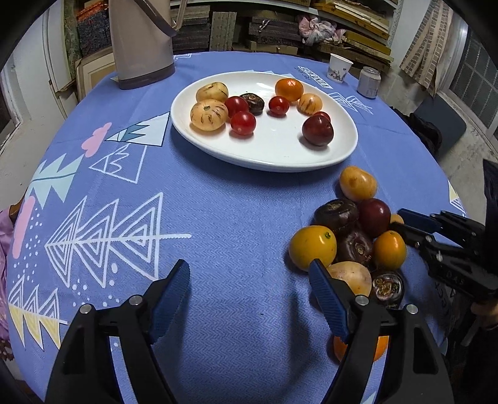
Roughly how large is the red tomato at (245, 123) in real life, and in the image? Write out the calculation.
Physical span ≈ 2.9 cm
Opposite edges: (230, 123), (256, 123)
Span in the image = 256 − 230 = 26 px
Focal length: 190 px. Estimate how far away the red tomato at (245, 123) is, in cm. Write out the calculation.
Distance from the camera = focal length × physical span / span in the image = 190 × 2.9 / 26 = 21.2 cm
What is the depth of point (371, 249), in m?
0.149
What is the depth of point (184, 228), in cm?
16.2
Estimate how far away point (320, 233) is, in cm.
13.2
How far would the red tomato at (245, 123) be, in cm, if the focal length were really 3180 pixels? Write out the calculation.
Distance from the camera = focal length × physical span / span in the image = 3180 × 2.9 / 26 = 354.7 cm
